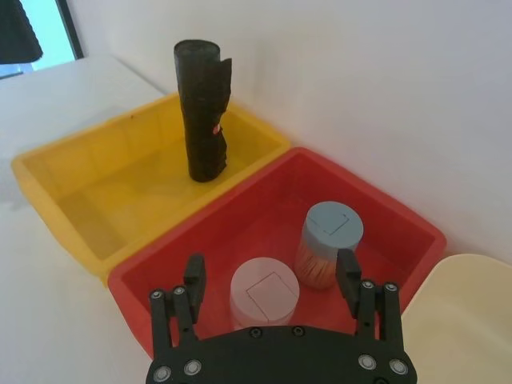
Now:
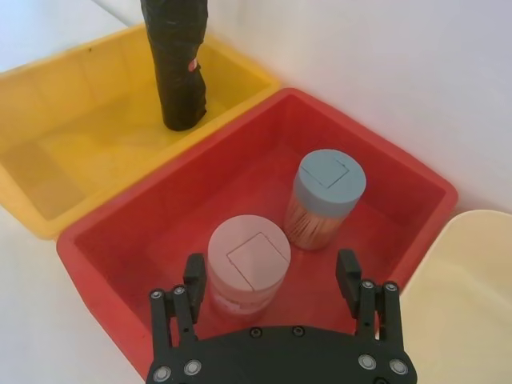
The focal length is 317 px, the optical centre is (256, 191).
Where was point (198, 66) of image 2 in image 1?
[220, 128]
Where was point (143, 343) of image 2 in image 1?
hidden
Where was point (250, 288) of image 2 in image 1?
[266, 319]
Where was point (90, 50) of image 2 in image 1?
[131, 117]
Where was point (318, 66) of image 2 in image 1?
[322, 130]
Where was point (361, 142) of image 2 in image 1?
[360, 194]
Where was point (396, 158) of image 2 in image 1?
[391, 207]
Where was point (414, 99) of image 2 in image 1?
[403, 159]
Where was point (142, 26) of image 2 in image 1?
[177, 97]
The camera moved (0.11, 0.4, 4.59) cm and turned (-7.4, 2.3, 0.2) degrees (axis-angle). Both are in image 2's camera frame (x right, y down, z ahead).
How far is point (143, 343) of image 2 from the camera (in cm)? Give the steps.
Match in image 1: hidden, so can't triangulate
Depth ≈ 16.5 cm
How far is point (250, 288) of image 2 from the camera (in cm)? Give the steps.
Match in image 1: (266, 319)
Lens distortion: small
With the camera's turn undone = (266, 319) rotated by (7.4, -2.3, -0.2) degrees = (253, 273)
Shift in y = 273 − 288 = -15 px
Pixels from centre = 273 − 191 = 82 px
Depth = (focal length × move down − pixels from centre × move ahead) / shift = (317 × 0.4 − 82 × 4.59) / (-15) = (126.8 − 376.38) / (-15) = -249.58 / (-15) = 16.6 cm
